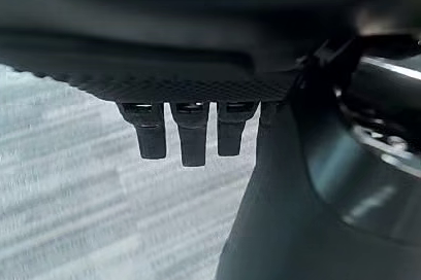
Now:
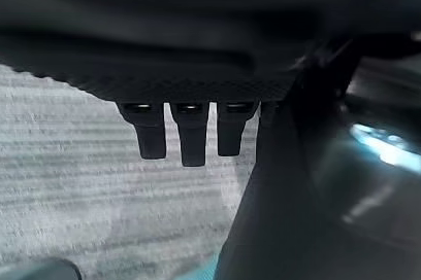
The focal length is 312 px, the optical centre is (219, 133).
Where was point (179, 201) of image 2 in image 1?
hidden
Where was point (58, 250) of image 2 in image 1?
hidden
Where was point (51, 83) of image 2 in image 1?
[214, 165]
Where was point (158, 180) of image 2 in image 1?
hidden
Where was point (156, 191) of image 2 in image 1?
hidden
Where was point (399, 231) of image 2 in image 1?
on the gripper
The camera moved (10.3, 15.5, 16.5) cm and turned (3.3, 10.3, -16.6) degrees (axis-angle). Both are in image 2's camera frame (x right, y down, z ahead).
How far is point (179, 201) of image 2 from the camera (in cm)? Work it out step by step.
In image 1: hidden, so can't triangulate
Estimated depth ≈ 49.1 cm
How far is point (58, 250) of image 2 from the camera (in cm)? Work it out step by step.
In image 1: hidden, so can't triangulate
Estimated depth ≈ 42.3 cm
